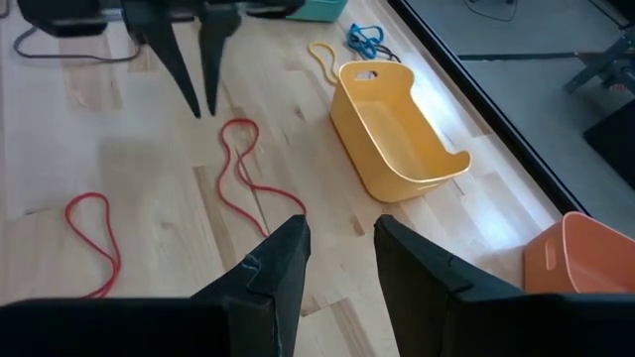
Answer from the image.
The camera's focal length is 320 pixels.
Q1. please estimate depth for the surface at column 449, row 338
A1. around 2.4 inches

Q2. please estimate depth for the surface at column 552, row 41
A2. around 115.6 inches

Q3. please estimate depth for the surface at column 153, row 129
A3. around 11.9 inches

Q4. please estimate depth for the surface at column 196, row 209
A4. around 10.7 inches

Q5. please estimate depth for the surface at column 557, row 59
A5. around 109.0 inches

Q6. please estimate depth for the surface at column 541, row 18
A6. around 125.1 inches

